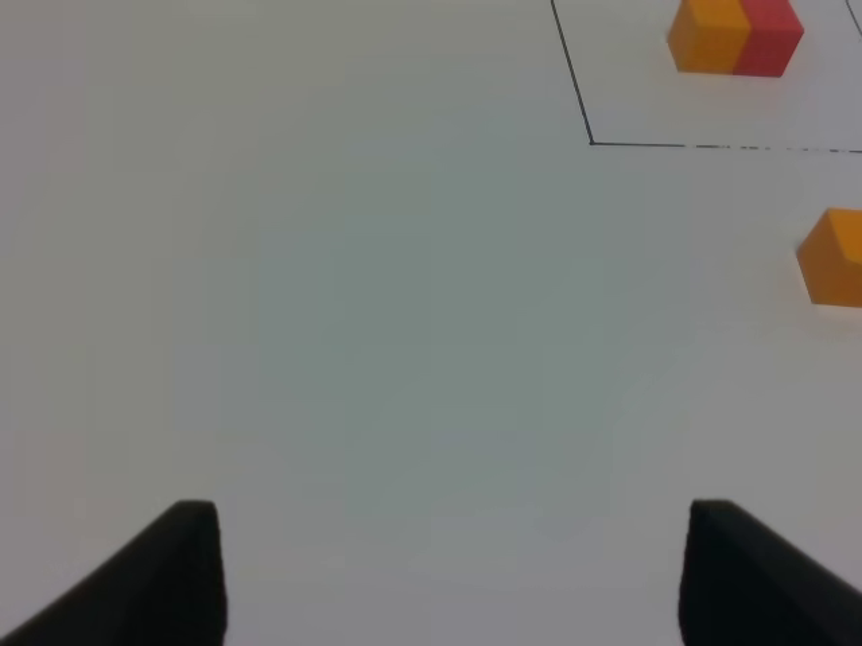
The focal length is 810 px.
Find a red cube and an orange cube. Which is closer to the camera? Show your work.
Red cube: pixel (776, 27), depth ≈ 57.1 cm
Orange cube: pixel (830, 252), depth ≈ 45.9 cm
Depths: 45.9 < 57.1
Closer: orange cube
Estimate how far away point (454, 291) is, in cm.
44.2
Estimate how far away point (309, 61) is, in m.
0.547
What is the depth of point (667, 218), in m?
0.495
